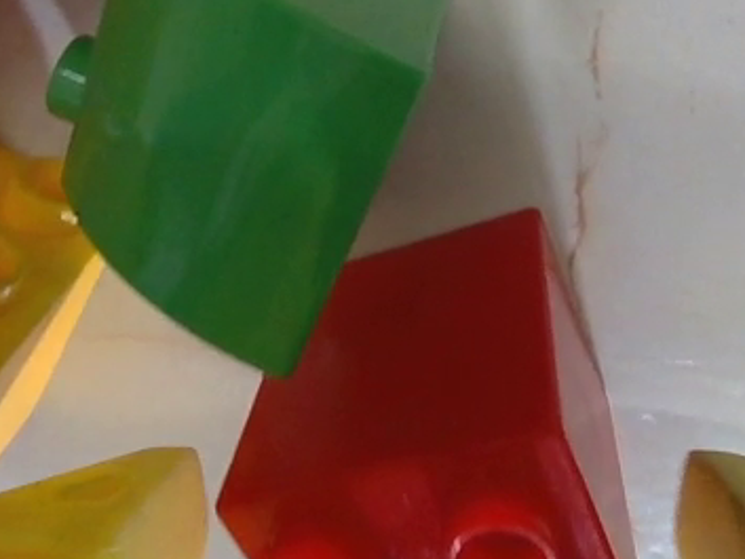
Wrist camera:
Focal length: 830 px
Q1. After a horizontal flip of the image, would the small red lego at (437, 427) sit on the right side of the green sloped lego at (250, 110)?
A1. no

Q2. In standard image pixel coordinates, would the check x(the green sloped lego at (250, 110)) > x(the small red lego at (437, 427)) pass?
A2. no

Q3. Treating the image as a 2D array with row 0 at the bottom, is the small red lego at (437, 427) in a higher-numbered row than the green sloped lego at (250, 110)?
A3. no

